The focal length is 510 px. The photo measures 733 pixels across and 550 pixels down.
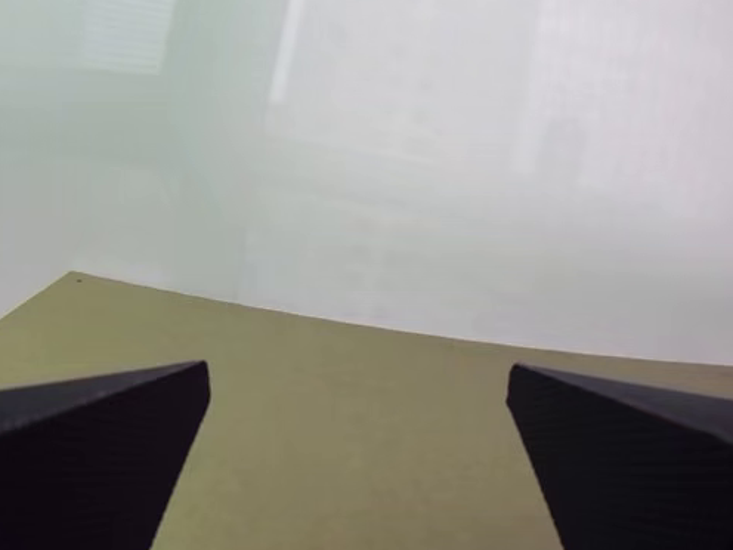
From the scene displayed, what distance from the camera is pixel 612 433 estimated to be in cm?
7.0

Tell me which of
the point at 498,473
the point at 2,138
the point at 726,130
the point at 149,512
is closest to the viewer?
the point at 149,512

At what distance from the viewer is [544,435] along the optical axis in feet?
0.303

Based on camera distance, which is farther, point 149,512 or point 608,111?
point 608,111

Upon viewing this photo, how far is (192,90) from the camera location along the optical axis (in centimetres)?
50.7

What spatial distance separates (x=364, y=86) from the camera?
52.9 cm

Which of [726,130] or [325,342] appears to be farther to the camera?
[726,130]

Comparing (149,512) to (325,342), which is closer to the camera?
(149,512)

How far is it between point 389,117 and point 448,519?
1.353 ft

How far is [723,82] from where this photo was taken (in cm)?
57.3

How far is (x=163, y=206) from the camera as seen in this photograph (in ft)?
1.756

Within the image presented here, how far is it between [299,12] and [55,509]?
0.546m

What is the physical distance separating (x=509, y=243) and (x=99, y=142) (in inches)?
19.36

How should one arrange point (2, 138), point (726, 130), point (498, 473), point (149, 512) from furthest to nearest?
point (726, 130)
point (2, 138)
point (498, 473)
point (149, 512)

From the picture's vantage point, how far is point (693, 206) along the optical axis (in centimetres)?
61.7

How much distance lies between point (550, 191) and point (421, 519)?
1.424 feet

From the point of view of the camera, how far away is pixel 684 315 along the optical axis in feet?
2.166

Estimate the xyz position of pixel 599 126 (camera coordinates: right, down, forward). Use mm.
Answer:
(291, -182, 571)

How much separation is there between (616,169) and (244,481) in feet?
1.834

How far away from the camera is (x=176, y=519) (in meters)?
0.239

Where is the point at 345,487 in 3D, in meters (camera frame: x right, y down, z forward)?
(-0.013, 0.134, 0.303)

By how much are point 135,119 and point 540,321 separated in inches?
21.40

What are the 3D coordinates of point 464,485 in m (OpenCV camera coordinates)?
(0.067, 0.144, 0.324)
